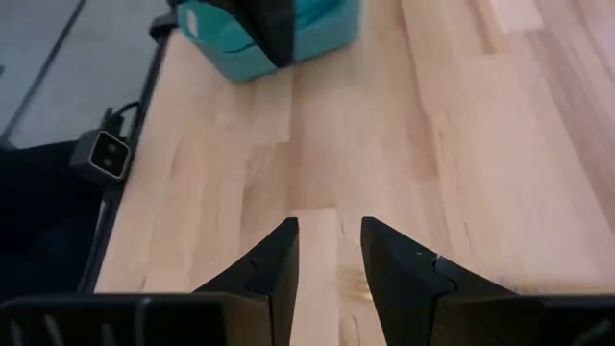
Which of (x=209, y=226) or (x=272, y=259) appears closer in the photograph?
(x=272, y=259)

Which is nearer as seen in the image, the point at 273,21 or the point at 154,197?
the point at 273,21

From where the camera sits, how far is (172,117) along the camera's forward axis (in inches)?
15.27

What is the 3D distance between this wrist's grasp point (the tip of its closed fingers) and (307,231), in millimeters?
174

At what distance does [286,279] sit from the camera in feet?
0.239

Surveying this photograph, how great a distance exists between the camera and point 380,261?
0.089 meters

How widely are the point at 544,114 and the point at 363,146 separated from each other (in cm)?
16.3

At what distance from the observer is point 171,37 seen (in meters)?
0.470

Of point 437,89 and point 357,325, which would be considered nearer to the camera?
point 357,325

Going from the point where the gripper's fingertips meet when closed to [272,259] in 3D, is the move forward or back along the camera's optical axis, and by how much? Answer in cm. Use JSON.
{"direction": "back", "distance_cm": 3.7}

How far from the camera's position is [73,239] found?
2.505ft

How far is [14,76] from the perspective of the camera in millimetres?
2095

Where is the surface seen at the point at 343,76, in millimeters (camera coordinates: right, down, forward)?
(44, -111, 353)

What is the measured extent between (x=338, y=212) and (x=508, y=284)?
0.139 metres

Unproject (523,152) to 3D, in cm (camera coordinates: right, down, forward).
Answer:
(18.9, -1.9, 26.7)

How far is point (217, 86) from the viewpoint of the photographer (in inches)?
15.52

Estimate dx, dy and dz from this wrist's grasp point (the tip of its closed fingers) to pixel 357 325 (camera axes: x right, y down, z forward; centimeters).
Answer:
(3.0, 9.6, 12.7)

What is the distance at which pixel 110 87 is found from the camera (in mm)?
1799

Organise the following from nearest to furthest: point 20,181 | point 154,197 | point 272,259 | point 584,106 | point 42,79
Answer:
point 272,259 < point 584,106 < point 154,197 < point 20,181 < point 42,79

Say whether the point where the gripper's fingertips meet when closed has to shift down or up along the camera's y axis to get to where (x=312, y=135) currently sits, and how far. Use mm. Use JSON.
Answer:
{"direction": "up", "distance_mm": 59}

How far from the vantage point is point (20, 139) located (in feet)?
5.800

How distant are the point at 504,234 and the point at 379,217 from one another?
0.097 m

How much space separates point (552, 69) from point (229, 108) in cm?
33.8

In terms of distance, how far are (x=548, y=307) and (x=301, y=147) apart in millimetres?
291

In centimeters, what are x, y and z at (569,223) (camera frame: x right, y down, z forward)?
(20.1, 3.7, 23.4)

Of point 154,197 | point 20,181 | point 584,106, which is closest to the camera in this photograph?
point 584,106

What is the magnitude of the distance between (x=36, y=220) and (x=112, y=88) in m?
1.317
